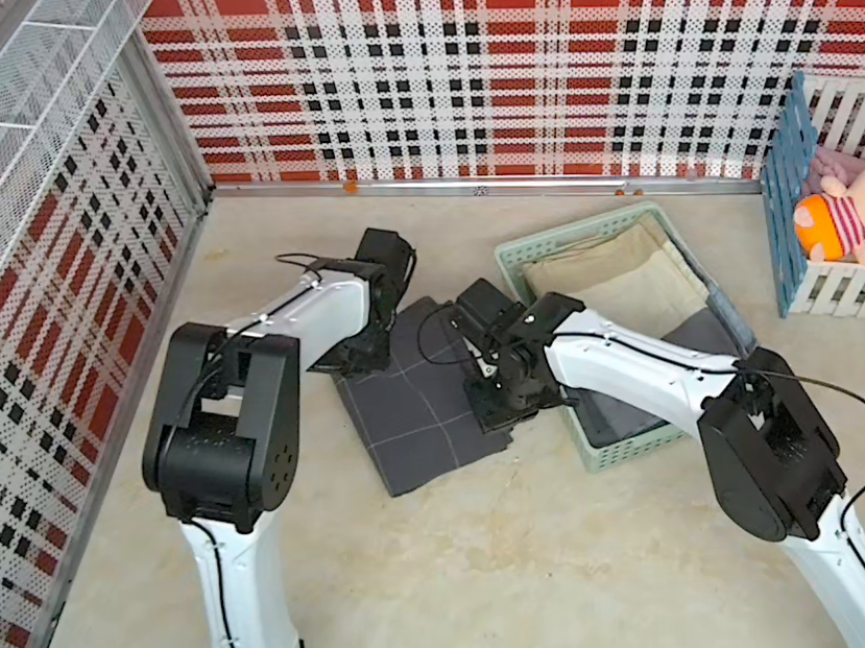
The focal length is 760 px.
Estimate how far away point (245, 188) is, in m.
1.297
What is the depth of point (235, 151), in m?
1.244
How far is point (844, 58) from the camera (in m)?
1.111
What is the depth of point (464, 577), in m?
0.858
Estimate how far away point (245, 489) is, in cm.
53.4
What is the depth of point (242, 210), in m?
1.241
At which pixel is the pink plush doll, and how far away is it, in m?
(862, 202), 0.986 m
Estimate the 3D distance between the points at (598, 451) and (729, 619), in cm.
22.5
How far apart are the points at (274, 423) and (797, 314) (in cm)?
77.0
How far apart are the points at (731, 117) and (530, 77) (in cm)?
32.8
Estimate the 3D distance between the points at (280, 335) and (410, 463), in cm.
39.5
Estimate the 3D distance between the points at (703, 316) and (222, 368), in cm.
61.1
